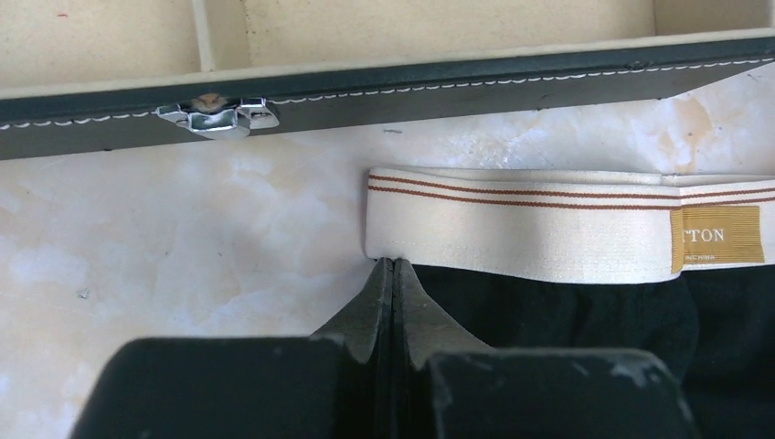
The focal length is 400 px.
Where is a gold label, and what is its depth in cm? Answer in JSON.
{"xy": [716, 232], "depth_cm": 15.7}
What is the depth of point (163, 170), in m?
0.145
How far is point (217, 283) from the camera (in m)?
0.148
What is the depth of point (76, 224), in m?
0.142
